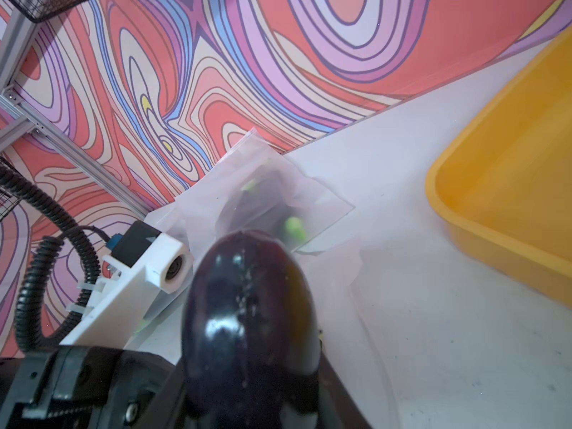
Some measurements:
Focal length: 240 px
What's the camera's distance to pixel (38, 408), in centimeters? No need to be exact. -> 9 cm
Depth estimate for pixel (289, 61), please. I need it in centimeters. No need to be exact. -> 44 cm
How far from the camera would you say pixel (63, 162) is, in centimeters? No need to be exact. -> 60 cm
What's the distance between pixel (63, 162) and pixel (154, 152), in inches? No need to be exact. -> 11 in
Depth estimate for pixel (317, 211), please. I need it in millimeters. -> 361 mm
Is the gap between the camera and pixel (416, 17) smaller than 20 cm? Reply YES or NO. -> NO
